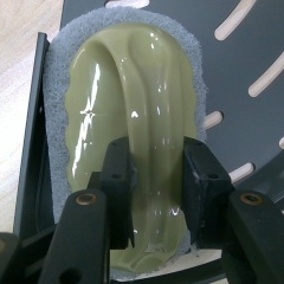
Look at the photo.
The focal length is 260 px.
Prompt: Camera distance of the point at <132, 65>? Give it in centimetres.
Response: 9.4 centimetres or so.

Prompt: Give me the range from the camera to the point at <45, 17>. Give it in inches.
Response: 5.4 inches from the camera.

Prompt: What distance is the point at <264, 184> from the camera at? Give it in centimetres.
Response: Around 17.0 centimetres.

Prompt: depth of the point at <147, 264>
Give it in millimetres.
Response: I'd estimate 107 millimetres.

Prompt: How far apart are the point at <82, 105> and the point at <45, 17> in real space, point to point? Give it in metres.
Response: About 0.070 metres.

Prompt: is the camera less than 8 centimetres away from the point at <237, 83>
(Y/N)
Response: N

